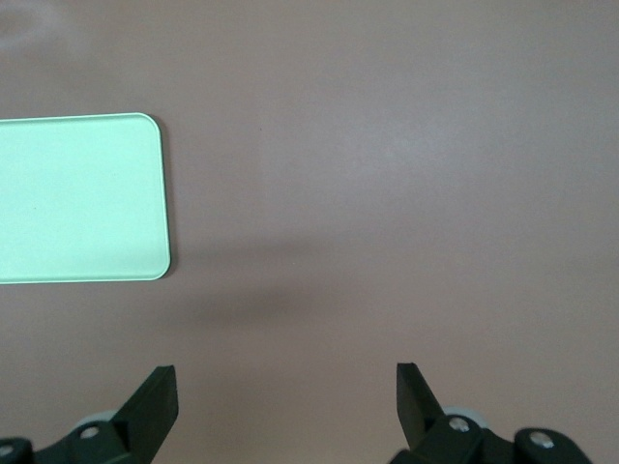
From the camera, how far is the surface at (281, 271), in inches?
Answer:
23.8
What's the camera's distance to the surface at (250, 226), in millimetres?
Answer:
599
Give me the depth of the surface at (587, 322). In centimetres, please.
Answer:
58.6
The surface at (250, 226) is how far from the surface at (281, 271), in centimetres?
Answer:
8.7
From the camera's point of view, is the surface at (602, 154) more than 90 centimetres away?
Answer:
no
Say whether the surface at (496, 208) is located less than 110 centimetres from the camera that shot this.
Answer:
yes
